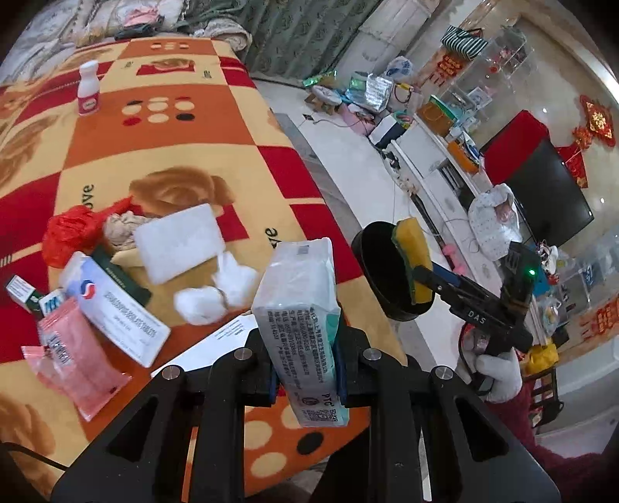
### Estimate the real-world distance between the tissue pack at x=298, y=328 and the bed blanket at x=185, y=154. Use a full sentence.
Measured point to point, the tissue pack at x=298, y=328 and the bed blanket at x=185, y=154 are 34.0 centimeters apart.

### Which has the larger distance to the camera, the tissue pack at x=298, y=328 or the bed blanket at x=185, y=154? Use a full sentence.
In this photo, of the tissue pack at x=298, y=328 and the bed blanket at x=185, y=154, the more distant one is the bed blanket.

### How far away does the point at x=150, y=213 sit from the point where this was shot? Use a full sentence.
The point at x=150, y=213 has a depth from the camera of 24.2 centimeters.

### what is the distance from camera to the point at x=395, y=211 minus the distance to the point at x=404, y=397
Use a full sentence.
Subtracting the depth of the point at x=404, y=397 from that of the point at x=395, y=211 gives 137.7 centimeters.

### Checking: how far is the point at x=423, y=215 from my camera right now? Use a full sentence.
The point at x=423, y=215 appears at a camera distance of 158.9 centimeters.

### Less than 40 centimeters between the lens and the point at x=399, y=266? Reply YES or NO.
NO

